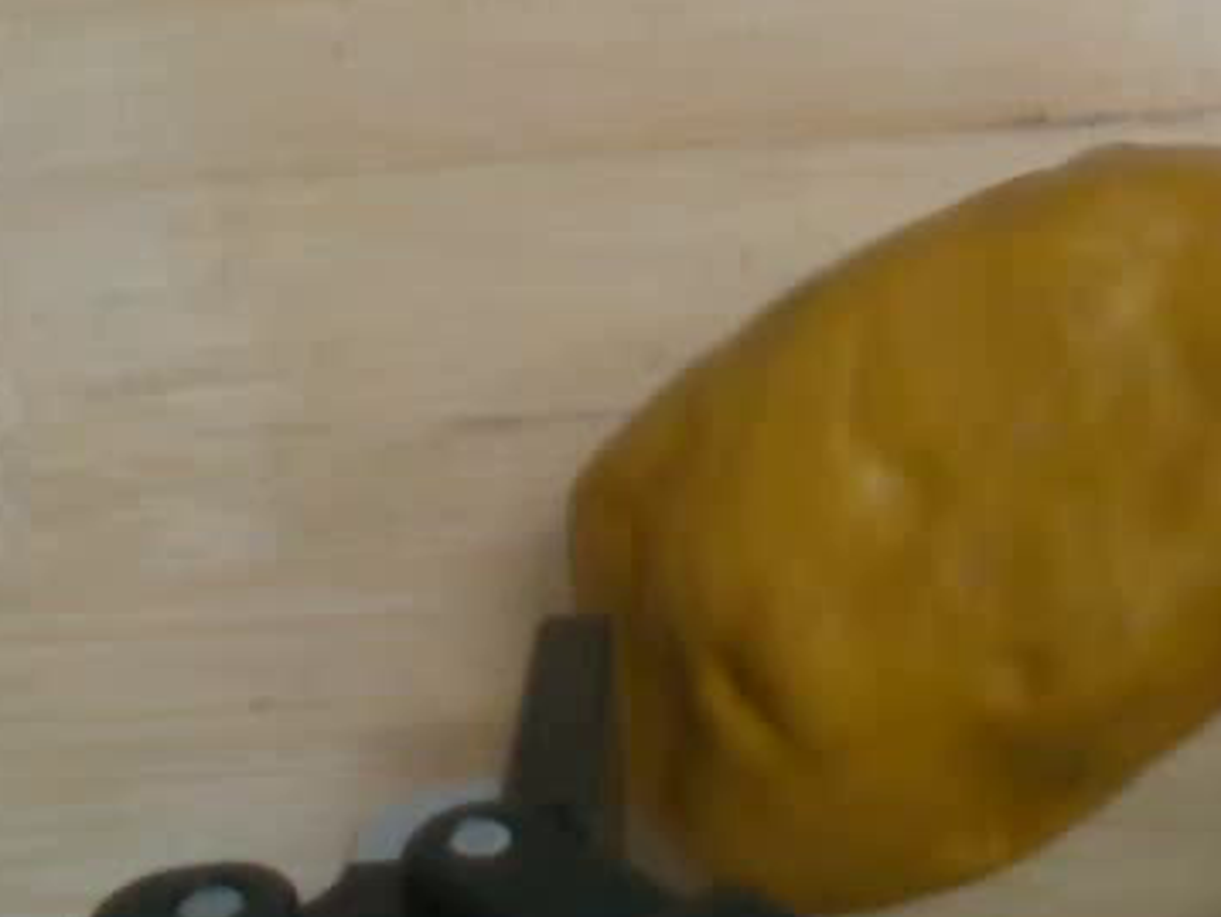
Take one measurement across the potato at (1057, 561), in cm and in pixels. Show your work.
Actual span ≈ 5.2 cm
Edges: (844, 262), (1180, 734)
Span in pixels = sqrt((1180 - 844)^2 + (734 - 262)^2) = 579 px
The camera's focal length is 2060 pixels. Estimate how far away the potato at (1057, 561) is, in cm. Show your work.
Distance from the camera = focal length * actual span / span in pixels = 2060 * 5.2 / 579 = 18.5 cm
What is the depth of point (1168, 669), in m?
0.180
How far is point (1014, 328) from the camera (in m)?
0.187
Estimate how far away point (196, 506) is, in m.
0.242
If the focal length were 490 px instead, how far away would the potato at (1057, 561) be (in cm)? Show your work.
Distance from the camera = focal length * actual span / span in pixels = 490 * 5.2 / 579 = 4.4 cm
